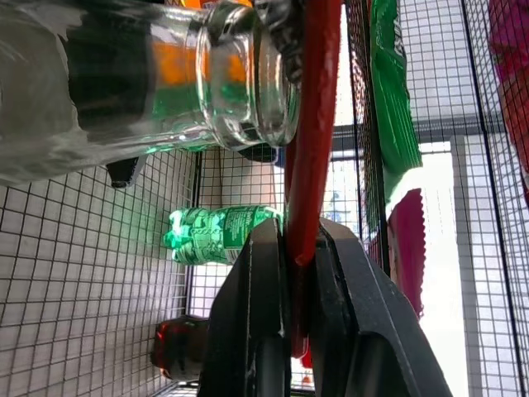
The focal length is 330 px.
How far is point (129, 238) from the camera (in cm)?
31.2
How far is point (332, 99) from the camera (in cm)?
5.5
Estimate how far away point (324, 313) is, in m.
0.060
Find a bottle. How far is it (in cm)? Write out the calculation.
Position in the image: (202, 236)
Edges: (222, 208), (222, 262)
Span in the image = 262 - 208 = 54 px
True span: about 5.3 cm
Depth = focal length * true span / span in the image = 330 * 5.3 / 54 = 32.4 cm
